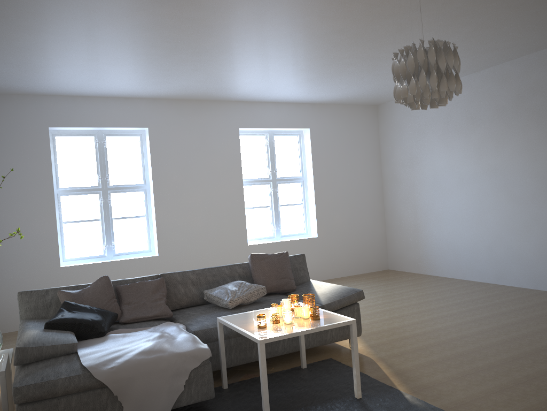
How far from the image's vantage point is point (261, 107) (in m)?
7.06

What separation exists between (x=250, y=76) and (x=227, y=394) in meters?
3.73

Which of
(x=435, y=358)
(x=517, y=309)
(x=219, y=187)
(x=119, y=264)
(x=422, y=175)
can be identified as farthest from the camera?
(x=422, y=175)

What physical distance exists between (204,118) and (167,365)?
4488 mm

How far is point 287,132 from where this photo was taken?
7.49 meters

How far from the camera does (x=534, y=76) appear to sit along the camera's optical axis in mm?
5518

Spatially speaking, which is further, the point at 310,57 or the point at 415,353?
the point at 310,57

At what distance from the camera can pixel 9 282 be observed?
5.56 meters

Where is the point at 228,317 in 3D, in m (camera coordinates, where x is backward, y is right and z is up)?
(-3.30, -0.31, -0.73)

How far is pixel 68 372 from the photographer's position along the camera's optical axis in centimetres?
264

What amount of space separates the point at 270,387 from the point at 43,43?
3.39 m

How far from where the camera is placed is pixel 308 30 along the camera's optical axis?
4.23 metres

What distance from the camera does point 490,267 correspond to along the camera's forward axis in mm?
6262

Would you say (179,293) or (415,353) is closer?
(415,353)

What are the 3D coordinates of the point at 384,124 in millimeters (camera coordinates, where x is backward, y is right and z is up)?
(-7919, 1853, 1478)

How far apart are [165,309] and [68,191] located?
120 inches

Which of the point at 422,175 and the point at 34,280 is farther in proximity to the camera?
the point at 422,175

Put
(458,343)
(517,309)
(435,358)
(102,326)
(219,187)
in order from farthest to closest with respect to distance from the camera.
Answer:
(219,187)
(517,309)
(458,343)
(435,358)
(102,326)

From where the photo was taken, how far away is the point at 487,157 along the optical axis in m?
6.17

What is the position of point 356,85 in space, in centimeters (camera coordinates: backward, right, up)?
(-645, 113, 174)

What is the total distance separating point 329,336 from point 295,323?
96 centimetres

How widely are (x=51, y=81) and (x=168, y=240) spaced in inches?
94.6

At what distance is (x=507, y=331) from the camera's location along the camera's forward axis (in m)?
4.15
